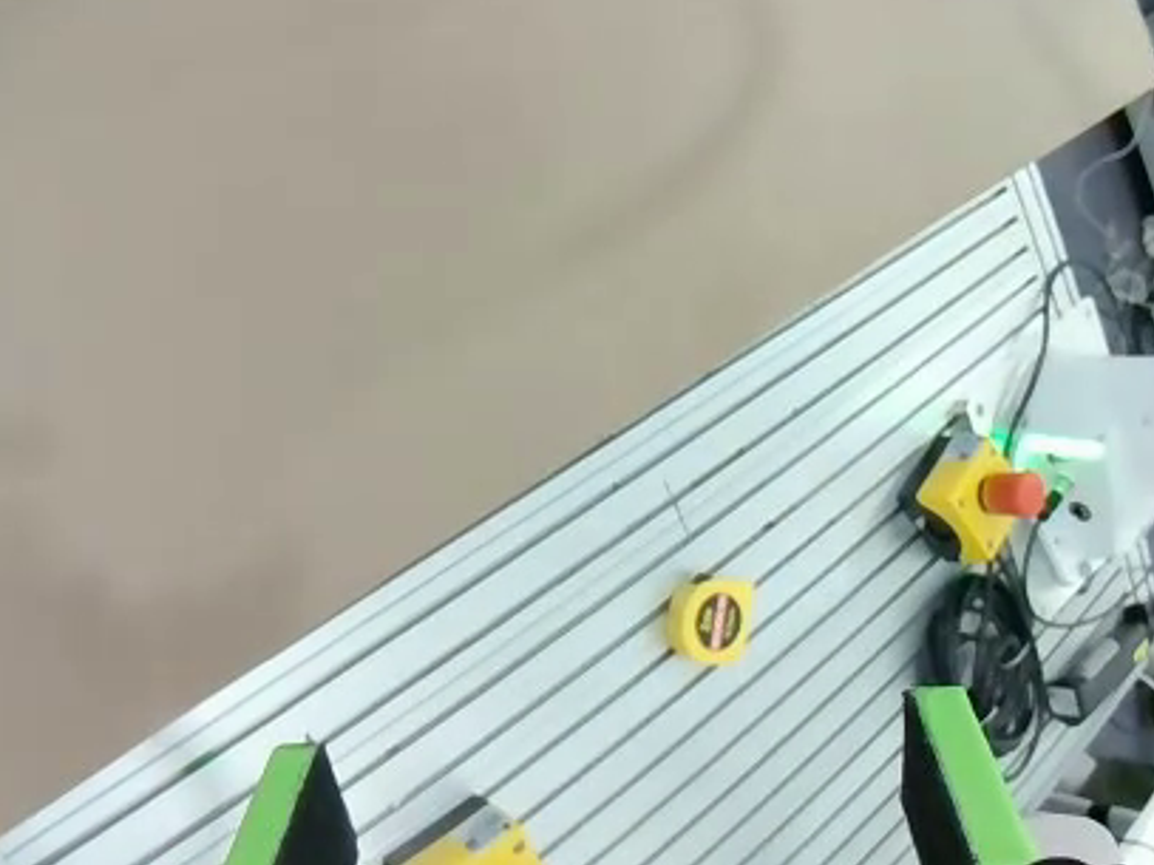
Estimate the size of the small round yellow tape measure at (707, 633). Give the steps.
Physical size ≈ 5.5 cm
Opposite edges: (705, 662), (713, 580)
Size in the image = √((713 - 705)² + (662 - 580)²) = 82 px
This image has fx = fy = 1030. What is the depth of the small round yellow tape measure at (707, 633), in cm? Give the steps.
Depth = focal length × physical size / size in the image = 1030 × 5.5 / 82 = 69.1 cm
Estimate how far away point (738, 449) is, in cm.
72.5
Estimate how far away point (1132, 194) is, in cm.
253.1
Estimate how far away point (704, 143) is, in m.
0.53
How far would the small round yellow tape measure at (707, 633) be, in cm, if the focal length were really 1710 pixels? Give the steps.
Depth = focal length × physical size / size in the image = 1710 × 5.5 / 82 = 114.7 cm
